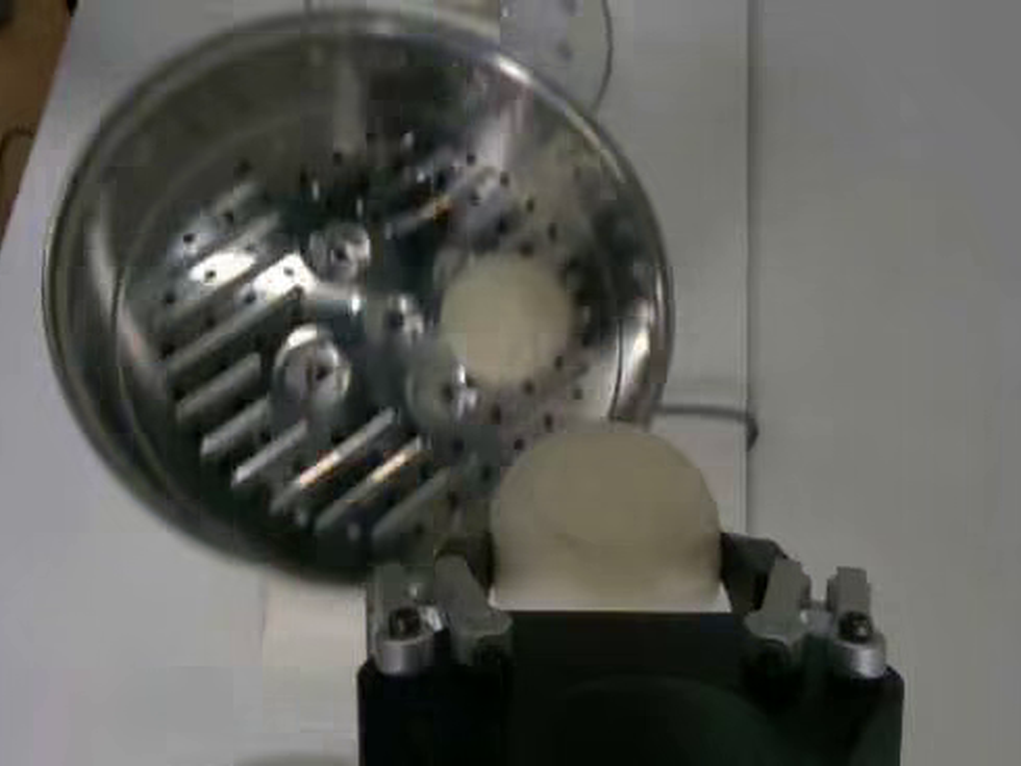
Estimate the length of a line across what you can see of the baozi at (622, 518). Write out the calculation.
Actual size ≈ 7.7 cm
Endpoints: (490, 518), (717, 518)
Apparent size = 717 - 490 = 227 px
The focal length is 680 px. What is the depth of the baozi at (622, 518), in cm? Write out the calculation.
Distance = focal length · actual size / apparent size = 680 · 7.7 / 227 = 23.1 cm
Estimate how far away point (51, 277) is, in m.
0.299
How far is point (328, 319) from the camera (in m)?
0.395
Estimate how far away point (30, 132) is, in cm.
116.9
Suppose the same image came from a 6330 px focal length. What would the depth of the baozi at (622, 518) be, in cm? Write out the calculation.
Distance = focal length · actual size / apparent size = 6330 · 7.7 / 227 = 214.7 cm
